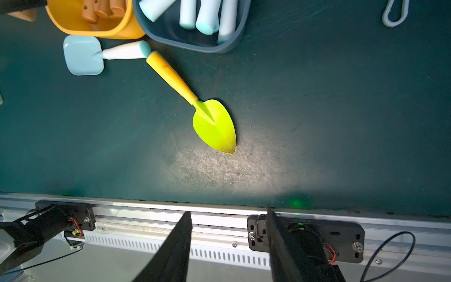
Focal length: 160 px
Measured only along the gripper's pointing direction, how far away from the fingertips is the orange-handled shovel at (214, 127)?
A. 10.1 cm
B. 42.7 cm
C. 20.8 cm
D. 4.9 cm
C.
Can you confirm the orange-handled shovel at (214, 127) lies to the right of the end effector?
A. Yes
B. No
B.
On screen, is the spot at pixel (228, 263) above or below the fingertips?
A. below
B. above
A.
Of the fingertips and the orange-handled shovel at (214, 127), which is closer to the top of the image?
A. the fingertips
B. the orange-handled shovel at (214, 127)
B.
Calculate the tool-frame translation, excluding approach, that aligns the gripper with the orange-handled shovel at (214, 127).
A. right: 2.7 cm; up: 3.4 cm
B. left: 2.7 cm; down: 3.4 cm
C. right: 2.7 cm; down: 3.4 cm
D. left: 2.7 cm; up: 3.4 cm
B.
